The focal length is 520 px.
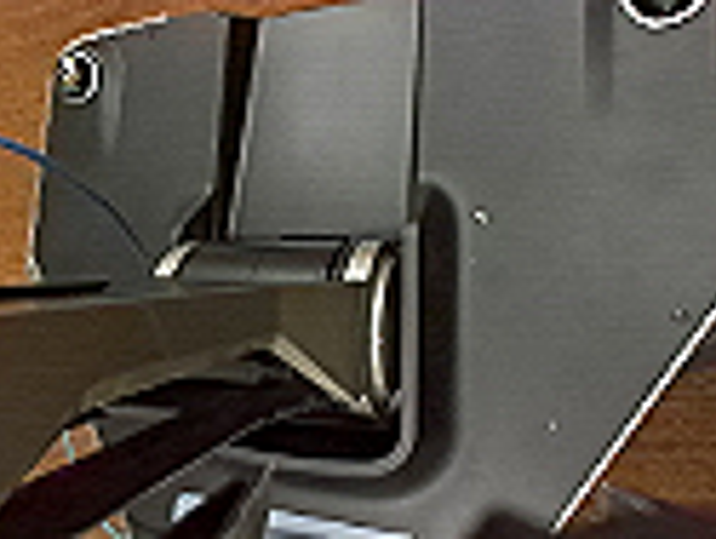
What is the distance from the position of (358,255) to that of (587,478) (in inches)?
8.72

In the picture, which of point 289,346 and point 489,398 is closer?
point 289,346

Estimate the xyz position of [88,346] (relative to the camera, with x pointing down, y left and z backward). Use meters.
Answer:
(0.023, 0.079, -0.152)

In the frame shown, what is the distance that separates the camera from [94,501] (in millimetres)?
170

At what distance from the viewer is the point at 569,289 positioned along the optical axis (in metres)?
0.37

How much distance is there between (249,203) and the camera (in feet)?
1.61

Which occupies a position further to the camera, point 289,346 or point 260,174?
point 260,174

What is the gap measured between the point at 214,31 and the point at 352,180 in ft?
0.66

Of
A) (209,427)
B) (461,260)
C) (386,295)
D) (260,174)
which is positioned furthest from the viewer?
(260,174)

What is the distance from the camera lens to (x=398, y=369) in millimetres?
368

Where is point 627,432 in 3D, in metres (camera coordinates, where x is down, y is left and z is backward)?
(0.112, -0.185, -0.356)

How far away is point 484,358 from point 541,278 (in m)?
0.07

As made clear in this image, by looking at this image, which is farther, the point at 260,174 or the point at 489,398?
the point at 260,174

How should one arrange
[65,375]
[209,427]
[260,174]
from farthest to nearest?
[260,174], [209,427], [65,375]

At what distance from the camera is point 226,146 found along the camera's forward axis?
487 millimetres

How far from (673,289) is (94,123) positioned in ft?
1.78

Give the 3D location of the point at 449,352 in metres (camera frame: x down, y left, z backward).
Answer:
(0.062, -0.068, -0.384)

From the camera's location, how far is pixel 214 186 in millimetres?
480

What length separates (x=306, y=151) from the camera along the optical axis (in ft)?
1.58

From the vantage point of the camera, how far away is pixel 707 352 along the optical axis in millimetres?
349

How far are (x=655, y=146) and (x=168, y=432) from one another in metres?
0.36

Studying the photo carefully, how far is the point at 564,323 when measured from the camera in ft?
1.21

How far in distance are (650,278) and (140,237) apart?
1.431 feet
